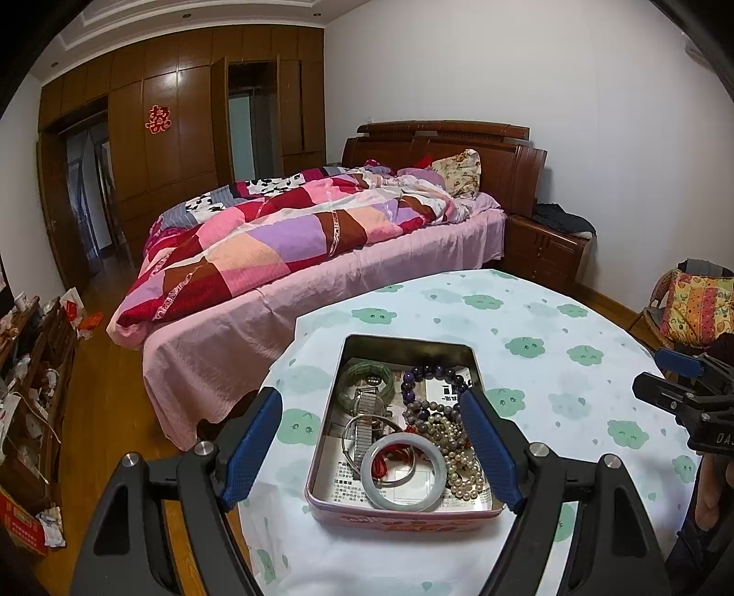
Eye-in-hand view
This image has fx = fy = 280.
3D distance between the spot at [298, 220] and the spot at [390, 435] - 888 millimetres
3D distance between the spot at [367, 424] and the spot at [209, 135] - 3303 millimetres
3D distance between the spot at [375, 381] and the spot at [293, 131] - 3422 millimetres
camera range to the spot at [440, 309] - 441 millimetres
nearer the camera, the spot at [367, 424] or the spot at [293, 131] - The spot at [367, 424]
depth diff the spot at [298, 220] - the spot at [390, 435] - 719 millimetres
